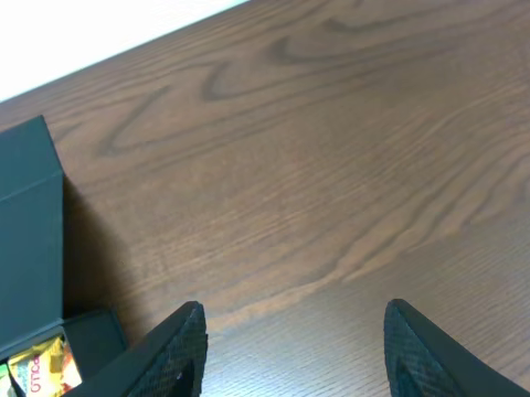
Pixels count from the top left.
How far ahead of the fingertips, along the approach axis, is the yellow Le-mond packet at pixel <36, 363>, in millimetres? Approximately 172 millimetres.
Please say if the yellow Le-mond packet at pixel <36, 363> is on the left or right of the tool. Left.
